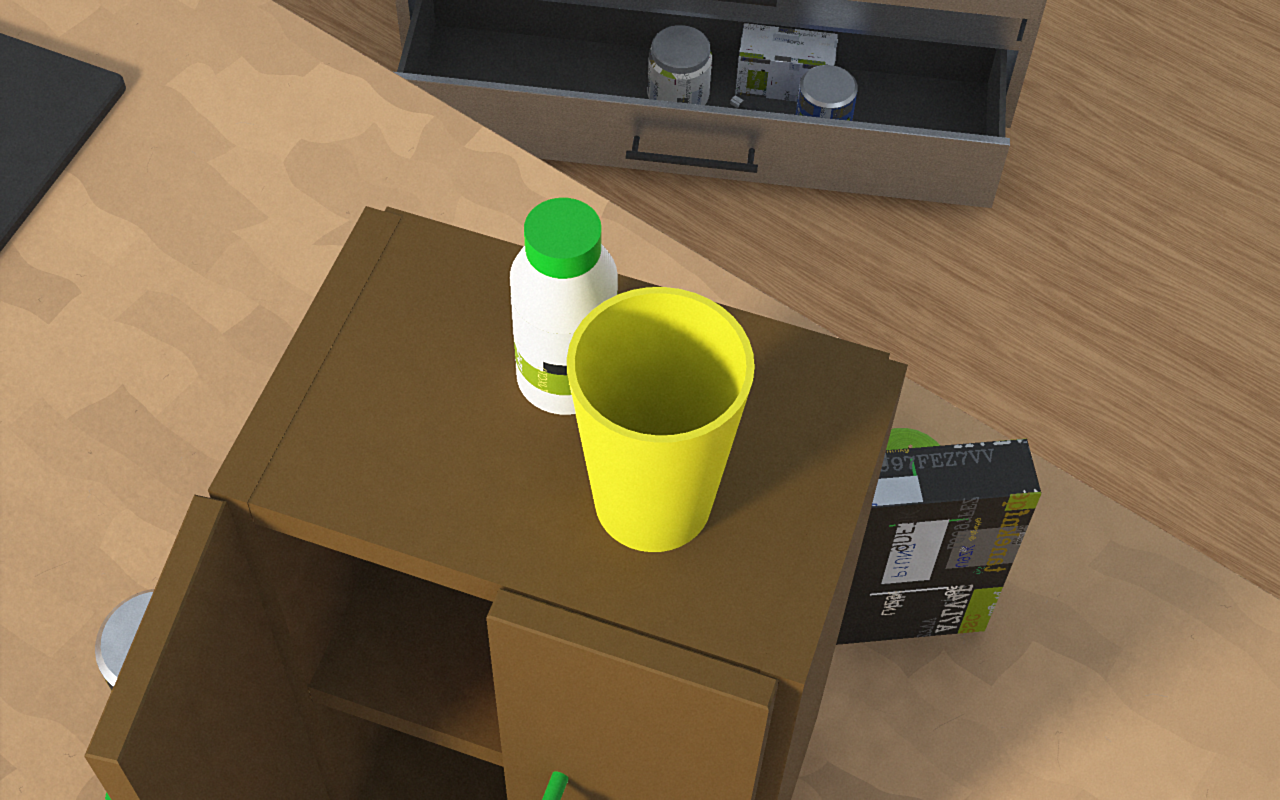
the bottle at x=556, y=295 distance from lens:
0.707 meters
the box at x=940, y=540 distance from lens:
1.034 meters
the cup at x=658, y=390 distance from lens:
0.726 meters
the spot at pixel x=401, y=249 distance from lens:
0.817 meters
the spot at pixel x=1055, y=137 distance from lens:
2.443 meters
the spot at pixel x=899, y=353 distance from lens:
2.245 meters
